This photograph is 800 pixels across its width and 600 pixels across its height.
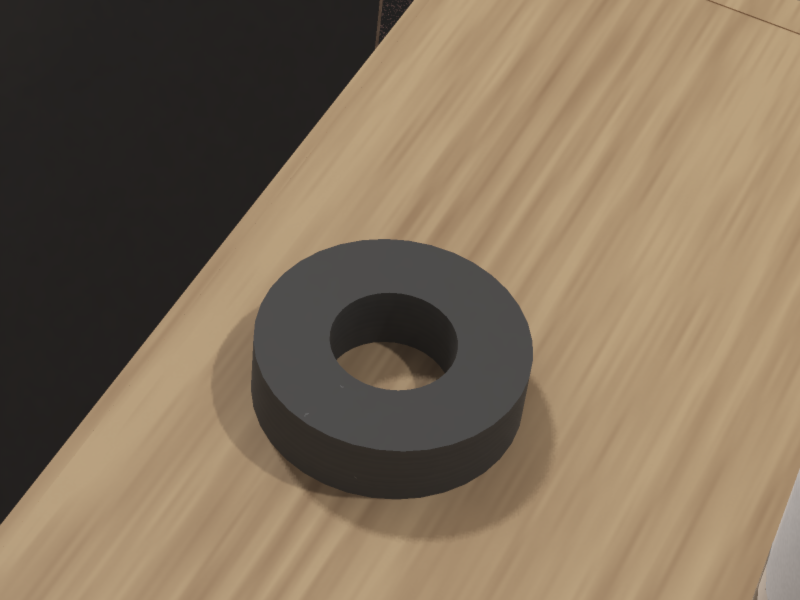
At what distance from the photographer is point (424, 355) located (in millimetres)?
559

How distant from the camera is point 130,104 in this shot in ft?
3.96

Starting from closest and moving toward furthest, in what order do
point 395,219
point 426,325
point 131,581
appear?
point 131,581 → point 426,325 → point 395,219

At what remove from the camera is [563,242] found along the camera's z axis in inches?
23.27

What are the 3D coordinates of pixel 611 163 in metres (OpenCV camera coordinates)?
(0.060, -0.039, 0.614)

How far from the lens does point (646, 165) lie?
614 mm

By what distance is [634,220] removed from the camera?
1.965 ft

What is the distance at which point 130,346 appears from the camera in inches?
53.34

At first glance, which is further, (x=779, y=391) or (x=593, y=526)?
(x=779, y=391)

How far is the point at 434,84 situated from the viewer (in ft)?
2.07

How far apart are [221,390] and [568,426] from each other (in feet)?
0.29

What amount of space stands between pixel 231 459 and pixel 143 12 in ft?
2.24

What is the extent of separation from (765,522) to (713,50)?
0.17 m

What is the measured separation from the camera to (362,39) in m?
1.65

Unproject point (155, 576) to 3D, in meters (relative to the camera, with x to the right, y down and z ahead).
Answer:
(-0.057, 0.065, 0.507)

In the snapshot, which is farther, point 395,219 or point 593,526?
point 395,219

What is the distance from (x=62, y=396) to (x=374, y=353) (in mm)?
731

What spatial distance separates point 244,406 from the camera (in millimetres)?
543

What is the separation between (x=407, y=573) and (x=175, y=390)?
7.8 centimetres

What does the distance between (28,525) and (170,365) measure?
6.0 cm

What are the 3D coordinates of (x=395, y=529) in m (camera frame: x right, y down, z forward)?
(-0.001, 0.055, 0.522)

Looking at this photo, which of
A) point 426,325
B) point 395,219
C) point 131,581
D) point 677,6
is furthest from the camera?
point 677,6

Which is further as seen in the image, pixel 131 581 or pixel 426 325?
pixel 426 325
